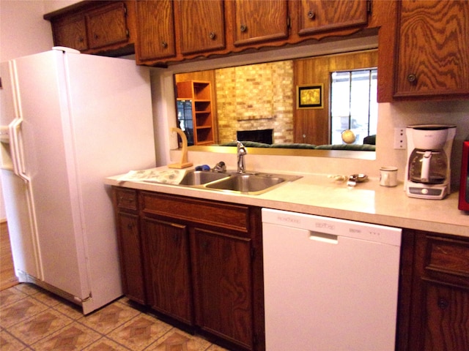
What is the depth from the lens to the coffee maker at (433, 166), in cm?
148.3
